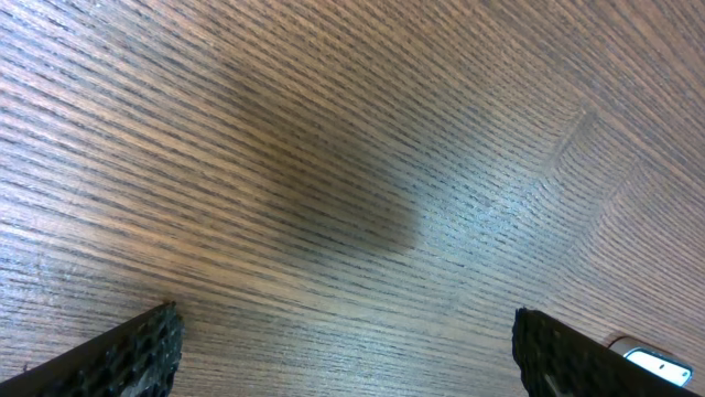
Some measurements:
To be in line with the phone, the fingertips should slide fifteen centimetres to the right.
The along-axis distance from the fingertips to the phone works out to five centimetres.
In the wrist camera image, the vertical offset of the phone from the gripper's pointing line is eight centimetres down.
